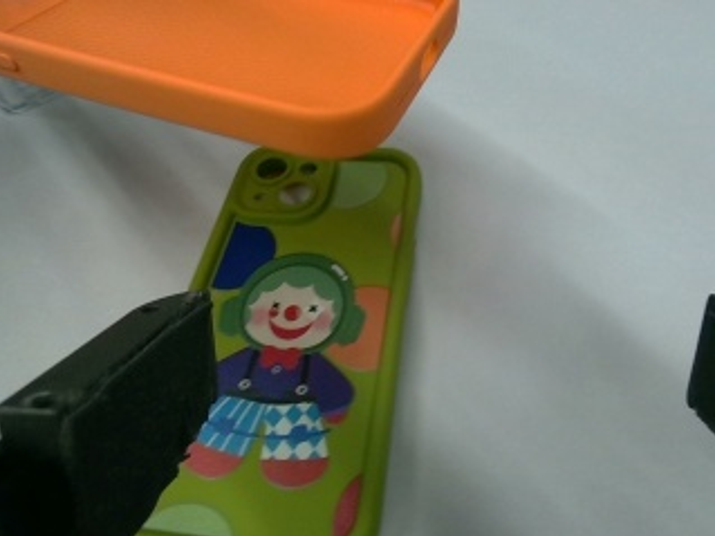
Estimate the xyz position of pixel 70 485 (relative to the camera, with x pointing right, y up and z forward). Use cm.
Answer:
(-3.1, -2.4, 5.6)

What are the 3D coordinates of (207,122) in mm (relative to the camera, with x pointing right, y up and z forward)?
(-32, 31, 107)

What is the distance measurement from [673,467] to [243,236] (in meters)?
0.159

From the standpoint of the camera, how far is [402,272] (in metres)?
0.166

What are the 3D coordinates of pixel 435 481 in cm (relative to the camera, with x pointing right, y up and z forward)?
(2.3, -6.1, 13.8)

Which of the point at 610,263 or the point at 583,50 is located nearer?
the point at 610,263

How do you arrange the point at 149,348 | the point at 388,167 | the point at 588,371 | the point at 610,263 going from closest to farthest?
the point at 149,348 → the point at 588,371 → the point at 610,263 → the point at 388,167

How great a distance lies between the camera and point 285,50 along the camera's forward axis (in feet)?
0.436

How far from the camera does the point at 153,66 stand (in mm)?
132

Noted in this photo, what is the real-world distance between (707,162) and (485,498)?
163 mm

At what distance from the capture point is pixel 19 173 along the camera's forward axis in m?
0.243

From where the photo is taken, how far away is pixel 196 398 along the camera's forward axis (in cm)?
7.9

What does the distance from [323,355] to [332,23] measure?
0.098 meters

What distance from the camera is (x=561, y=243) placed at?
0.579 ft

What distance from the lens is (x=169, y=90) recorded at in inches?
4.15

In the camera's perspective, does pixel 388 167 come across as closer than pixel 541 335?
No

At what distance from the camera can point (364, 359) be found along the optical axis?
0.494 feet

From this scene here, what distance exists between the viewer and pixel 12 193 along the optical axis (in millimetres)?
235

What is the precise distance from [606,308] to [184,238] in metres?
0.163

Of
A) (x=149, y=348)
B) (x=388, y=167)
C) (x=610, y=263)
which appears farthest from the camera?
(x=388, y=167)

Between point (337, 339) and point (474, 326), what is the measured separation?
0.046 meters

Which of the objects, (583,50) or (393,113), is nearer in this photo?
(393,113)

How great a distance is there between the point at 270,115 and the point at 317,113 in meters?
0.010
